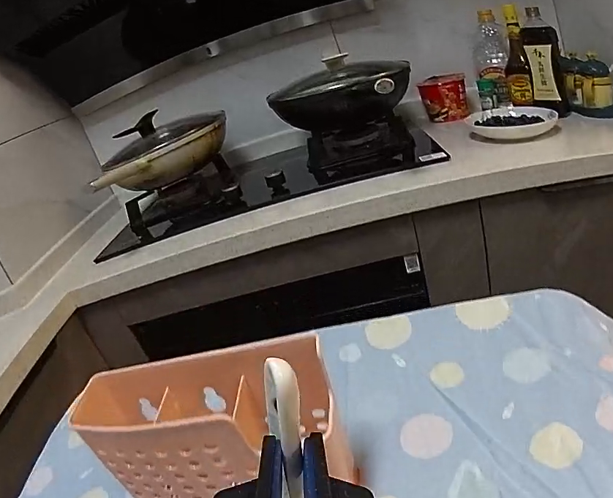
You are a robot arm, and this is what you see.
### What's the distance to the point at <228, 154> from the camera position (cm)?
128.6 centimetres from the camera.

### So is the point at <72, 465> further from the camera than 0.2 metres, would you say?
yep

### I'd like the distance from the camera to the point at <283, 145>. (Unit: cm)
126.5 centimetres from the camera.

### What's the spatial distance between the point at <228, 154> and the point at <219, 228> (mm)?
It comes to 523 millimetres.

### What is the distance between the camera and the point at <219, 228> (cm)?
It's about 82.4 centimetres away.

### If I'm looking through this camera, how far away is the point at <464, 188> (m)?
Somewhere near 0.710 metres.

